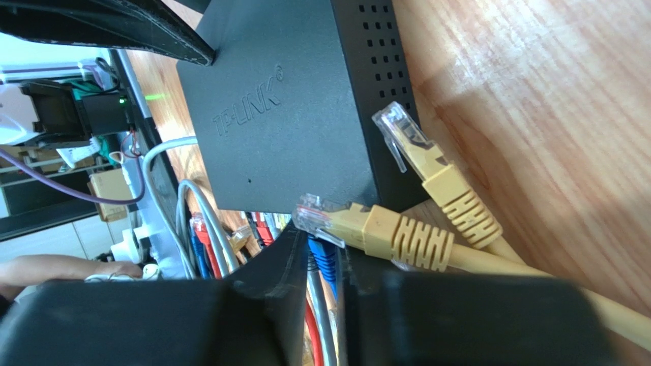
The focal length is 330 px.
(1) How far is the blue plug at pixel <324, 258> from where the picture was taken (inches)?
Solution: ~4.7 in
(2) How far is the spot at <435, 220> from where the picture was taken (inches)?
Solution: ~4.4 in
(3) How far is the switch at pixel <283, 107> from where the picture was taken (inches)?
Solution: ~4.9 in
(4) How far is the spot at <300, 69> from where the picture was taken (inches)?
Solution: ~4.3 in
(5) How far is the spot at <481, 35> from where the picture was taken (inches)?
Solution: ~3.3 in
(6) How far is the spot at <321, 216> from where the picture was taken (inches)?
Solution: ~3.8 in
